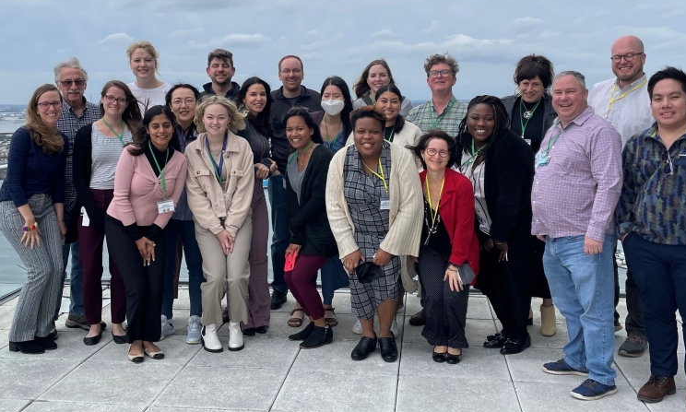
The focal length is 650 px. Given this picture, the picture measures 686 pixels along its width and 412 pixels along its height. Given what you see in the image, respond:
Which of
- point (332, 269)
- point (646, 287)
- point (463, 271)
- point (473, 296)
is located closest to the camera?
point (646, 287)

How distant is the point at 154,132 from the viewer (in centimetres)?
410

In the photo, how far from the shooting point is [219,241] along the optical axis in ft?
14.3

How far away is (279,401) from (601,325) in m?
1.81

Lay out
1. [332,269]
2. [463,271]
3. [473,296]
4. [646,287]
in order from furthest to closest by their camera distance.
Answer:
[473,296]
[332,269]
[463,271]
[646,287]

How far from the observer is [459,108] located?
15.5 ft

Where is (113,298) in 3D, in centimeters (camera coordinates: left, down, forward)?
(155, 62, 442)

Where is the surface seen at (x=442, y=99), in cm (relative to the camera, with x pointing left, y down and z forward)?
(-73, -78, 476)

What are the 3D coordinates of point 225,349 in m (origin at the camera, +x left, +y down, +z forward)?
(0.79, 0.97, 4.39)

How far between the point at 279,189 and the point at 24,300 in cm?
196

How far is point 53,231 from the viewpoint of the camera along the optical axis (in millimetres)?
4385

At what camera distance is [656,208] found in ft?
10.7

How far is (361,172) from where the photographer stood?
4092 millimetres

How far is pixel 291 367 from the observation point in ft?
13.2

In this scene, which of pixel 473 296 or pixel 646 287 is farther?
pixel 473 296

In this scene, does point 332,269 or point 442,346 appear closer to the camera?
point 442,346

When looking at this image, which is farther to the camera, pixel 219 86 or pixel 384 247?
pixel 219 86

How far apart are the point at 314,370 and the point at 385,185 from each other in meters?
1.21

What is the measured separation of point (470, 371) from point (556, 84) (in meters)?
1.76

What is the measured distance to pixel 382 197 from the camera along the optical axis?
4.07 meters

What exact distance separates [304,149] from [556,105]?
5.53 feet

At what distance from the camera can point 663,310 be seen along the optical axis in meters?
3.41

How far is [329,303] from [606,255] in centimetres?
219
